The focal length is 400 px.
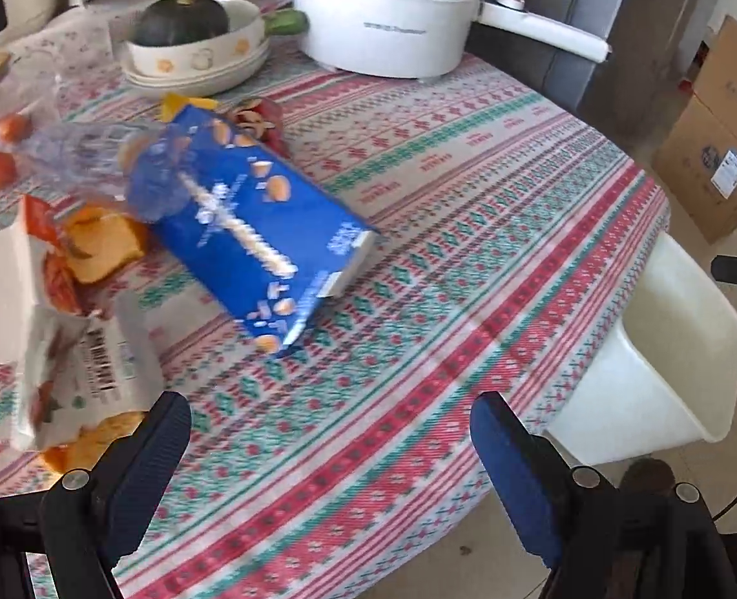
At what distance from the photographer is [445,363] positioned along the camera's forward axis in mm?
240

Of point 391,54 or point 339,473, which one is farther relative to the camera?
point 391,54

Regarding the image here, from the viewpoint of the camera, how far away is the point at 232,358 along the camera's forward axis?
22.4 centimetres

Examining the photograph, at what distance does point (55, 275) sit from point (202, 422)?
130mm

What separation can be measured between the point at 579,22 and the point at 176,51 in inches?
21.82

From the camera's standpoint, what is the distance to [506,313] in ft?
0.861

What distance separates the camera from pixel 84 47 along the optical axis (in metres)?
0.335

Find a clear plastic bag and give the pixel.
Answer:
[87, 150]

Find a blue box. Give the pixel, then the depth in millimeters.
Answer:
(253, 229), 214 millimeters

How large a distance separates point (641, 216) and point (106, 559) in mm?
472

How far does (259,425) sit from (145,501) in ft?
0.450

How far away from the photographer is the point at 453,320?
0.837ft

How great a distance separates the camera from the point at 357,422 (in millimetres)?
215

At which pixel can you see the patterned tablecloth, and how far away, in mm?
[475,241], 292 mm

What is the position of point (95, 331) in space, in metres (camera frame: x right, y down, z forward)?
(-0.141, 0.018, 0.170)

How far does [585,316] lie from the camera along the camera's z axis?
0.267 m

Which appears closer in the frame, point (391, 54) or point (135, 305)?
point (135, 305)

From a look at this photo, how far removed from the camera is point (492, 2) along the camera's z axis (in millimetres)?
373

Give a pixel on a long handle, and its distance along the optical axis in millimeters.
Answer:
(548, 31), 389 millimeters

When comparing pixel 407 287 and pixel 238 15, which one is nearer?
pixel 407 287

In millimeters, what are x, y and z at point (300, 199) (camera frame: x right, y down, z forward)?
(-36, -53, 205)

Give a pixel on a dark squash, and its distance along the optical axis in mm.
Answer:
(189,34), 284 mm

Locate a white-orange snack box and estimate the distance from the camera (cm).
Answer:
(48, 320), 13.6 cm
